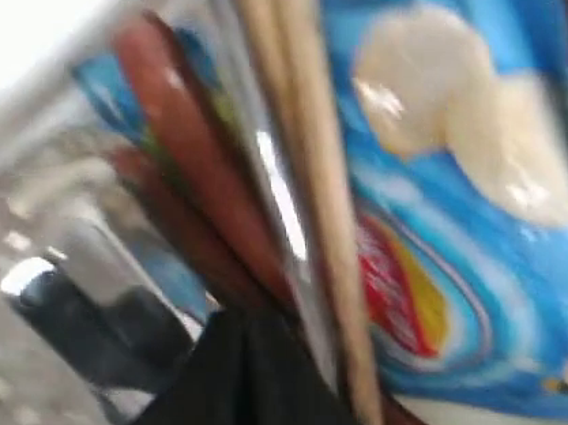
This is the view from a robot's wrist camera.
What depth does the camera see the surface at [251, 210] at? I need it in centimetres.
13.3
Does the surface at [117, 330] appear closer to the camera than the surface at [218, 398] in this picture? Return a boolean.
false
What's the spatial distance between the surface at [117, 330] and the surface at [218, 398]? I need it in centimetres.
5.6
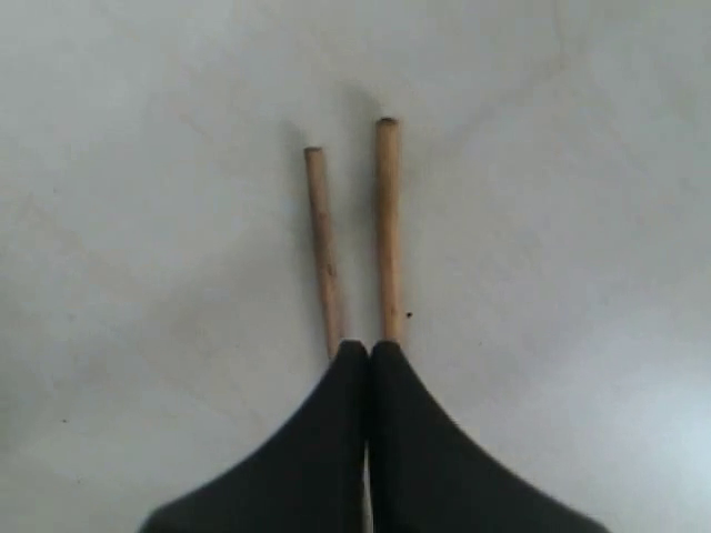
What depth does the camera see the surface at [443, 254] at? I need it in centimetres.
17.4
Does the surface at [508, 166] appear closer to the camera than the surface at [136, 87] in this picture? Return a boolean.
false
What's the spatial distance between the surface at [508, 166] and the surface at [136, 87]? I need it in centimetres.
10.6
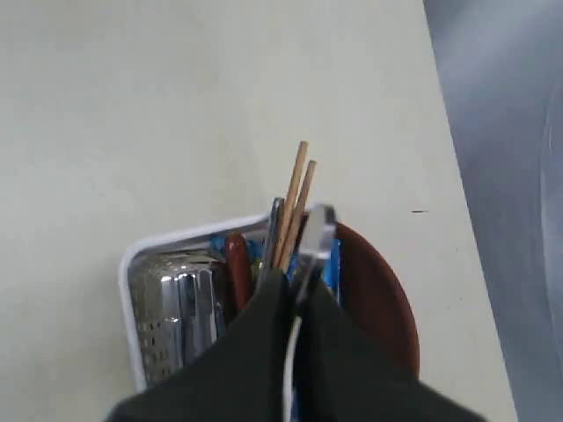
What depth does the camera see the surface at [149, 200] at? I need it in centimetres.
31.9
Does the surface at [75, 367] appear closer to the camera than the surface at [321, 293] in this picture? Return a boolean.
false
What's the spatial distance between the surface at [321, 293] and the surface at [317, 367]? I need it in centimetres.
3.0
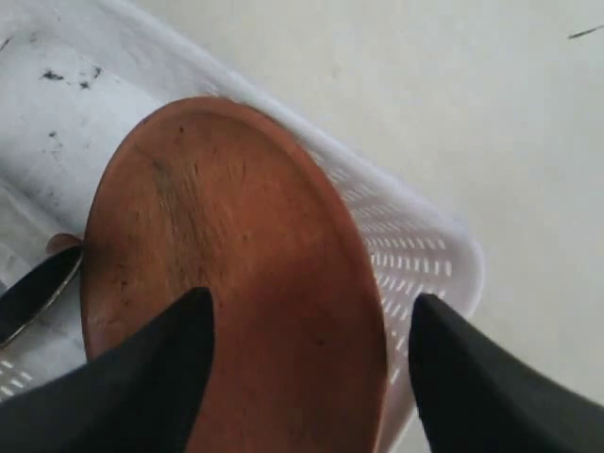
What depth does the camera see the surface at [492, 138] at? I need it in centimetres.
24.5
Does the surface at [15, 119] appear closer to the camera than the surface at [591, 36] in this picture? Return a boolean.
true
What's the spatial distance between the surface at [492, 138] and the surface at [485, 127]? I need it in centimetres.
0.6
